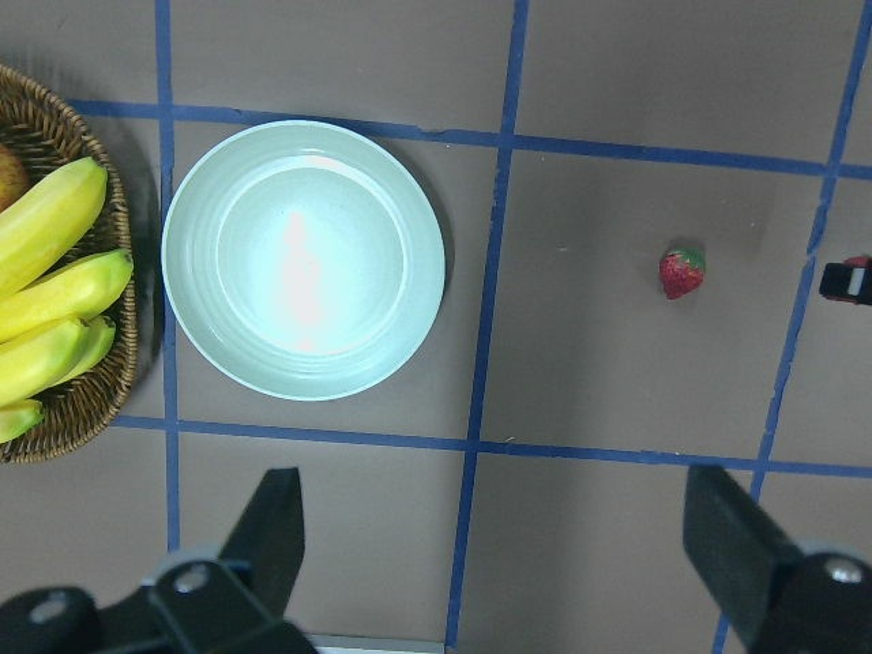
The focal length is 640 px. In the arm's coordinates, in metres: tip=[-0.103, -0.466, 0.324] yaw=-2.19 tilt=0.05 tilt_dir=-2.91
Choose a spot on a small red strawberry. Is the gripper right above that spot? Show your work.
Small red strawberry: pixel (683, 266)
Going straight down, the gripper lands at: (455, 273)
Error right in the picture: about 0.161 m
Error up in the picture: about 0.005 m
Picture right, in the arm's axes = (cos(yaw), sin(yaw)) = (cos(-2.19), sin(-2.19)) = (-0.580, -0.814)
Picture up, in the arm's axes = (-sin(yaw), cos(yaw)) = (0.814, -0.580)
Move = error right * picture right + error up * picture up = 0.161 * (-0.580, -0.814) + 0.005 * (0.814, -0.580) = (-0.089, -0.134) m
New position = tip + move = (-0.103, -0.466) + (-0.089, -0.134) = (-0.192, -0.600) m
Distance to move = sqrt((-0.089)^2 + (-0.134)^2) = 0.161 m
Lined up (within 0.02 m)? 0.161 >= 0.02, so no
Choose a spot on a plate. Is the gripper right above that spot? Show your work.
Plate: pixel (304, 252)
Going straight down, the gripper lands at: (455, 273)
Error right in the picture: about -0.109 m
Error up in the picture: about 0.018 m
Picture right, in the arm's axes = (cos(yaw), sin(yaw)) = (cos(-2.19), sin(-2.19)) = (-0.580, -0.814)
Picture up, in the arm's axes = (-sin(yaw), cos(yaw)) = (0.814, -0.580)
Move = error right * picture right + error up * picture up = -0.109 * (-0.580, -0.814) + 0.018 * (0.814, -0.580) = (0.078, 0.078) m
New position = tip + move = (-0.103, -0.466) + (0.078, 0.078) = (-0.025, -0.388) m
Distance to move = sqrt(0.078^2 + 0.078^2) = 0.110 m
Lined up (within 0.02 m)? 0.110 >= 0.02, so no
